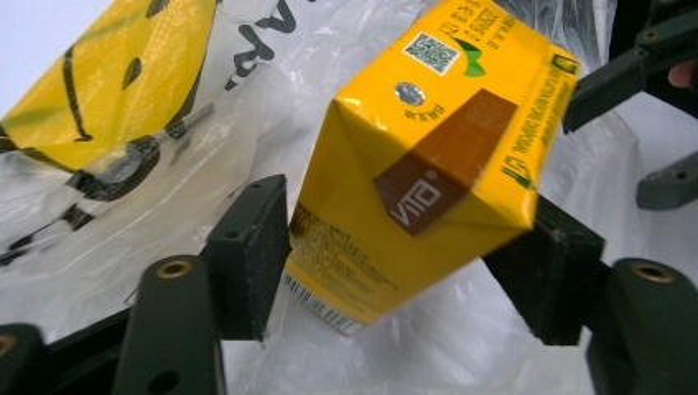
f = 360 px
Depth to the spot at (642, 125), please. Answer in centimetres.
27.1
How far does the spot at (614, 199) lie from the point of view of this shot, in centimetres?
22.5
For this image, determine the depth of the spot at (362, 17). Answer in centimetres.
20.5
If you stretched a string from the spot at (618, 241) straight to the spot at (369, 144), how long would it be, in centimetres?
21.4
